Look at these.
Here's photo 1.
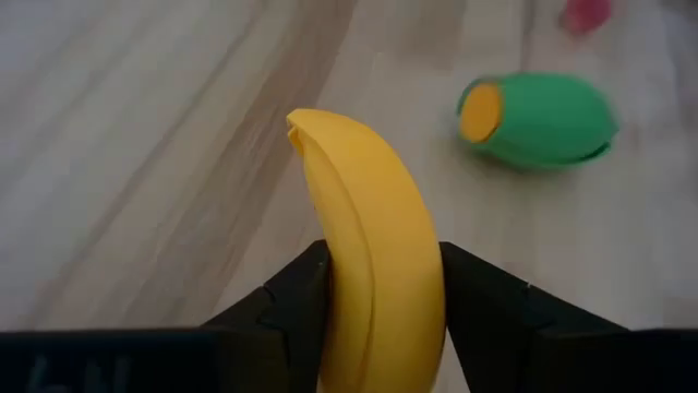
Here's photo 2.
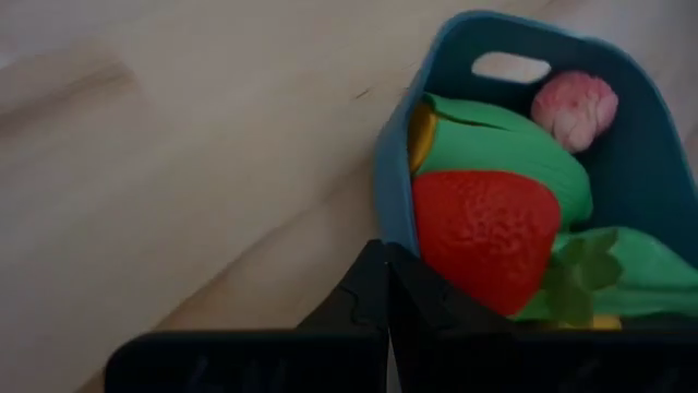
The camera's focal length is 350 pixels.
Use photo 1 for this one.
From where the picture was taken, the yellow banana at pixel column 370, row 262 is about 3 inches away.
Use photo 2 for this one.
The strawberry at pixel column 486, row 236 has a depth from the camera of 4 inches.
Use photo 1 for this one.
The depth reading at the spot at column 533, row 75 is 6 inches.
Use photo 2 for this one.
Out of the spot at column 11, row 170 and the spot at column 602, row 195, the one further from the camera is the spot at column 602, row 195.
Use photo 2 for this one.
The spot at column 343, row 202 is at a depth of 6 inches.
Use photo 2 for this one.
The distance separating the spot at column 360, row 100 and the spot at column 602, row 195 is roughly 4 inches.
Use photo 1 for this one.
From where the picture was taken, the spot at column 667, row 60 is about 12 inches away.
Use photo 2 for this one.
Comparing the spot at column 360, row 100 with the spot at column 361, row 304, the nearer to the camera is the spot at column 361, row 304.
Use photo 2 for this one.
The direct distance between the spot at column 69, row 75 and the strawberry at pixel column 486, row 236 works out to 6 inches.
